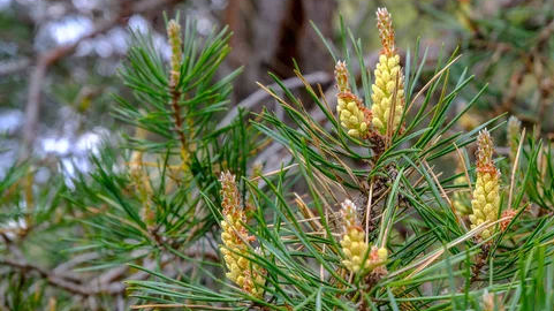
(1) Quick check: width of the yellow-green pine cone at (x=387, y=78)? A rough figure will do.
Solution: Edge to edge, the yellow-green pine cone at (x=387, y=78) spans 1 cm.
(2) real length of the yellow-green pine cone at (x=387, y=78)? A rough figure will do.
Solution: Judging from the image, the yellow-green pine cone at (x=387, y=78) is about 5 cm long.
